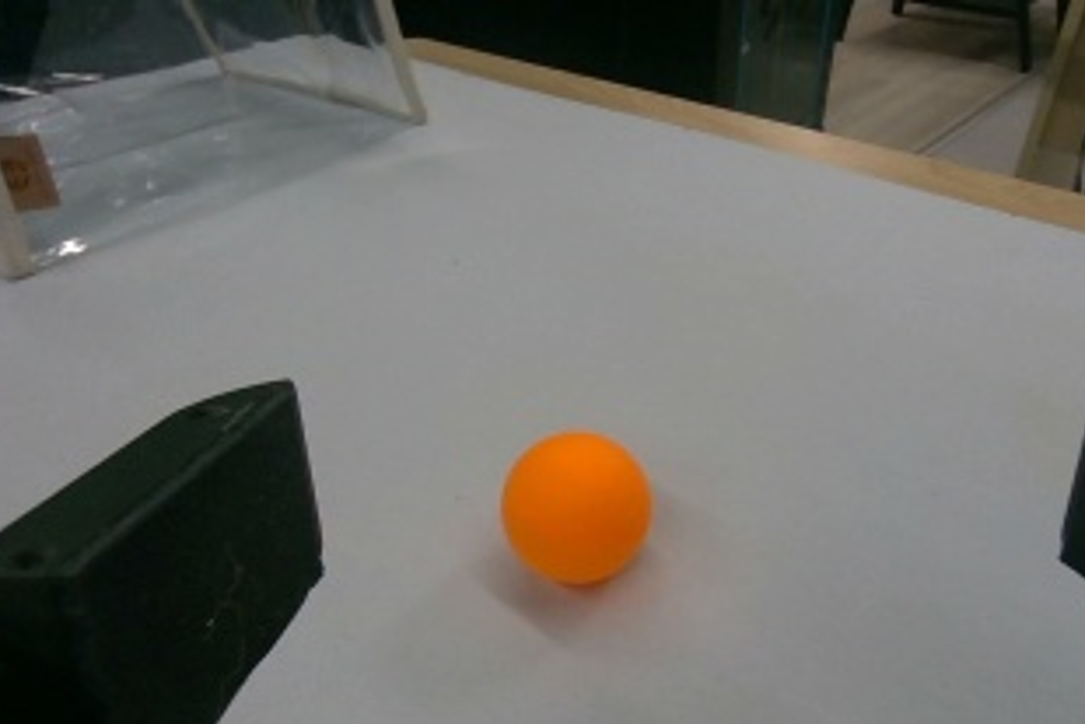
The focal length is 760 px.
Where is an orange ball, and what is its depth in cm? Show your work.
Location: (579, 498)
Edge pixels: (525, 454), (628, 558)
Span in the image = √((628 − 525)² + (558 − 454)²) = 146 px
Physical span ≈ 3.8 cm
Distance = focal length × physical span ÷ span in the image = 760 × 3.8 ÷ 146 = 19.8 cm
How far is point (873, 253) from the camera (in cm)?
35.4
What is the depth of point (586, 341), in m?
0.301
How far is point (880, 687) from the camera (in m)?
0.185
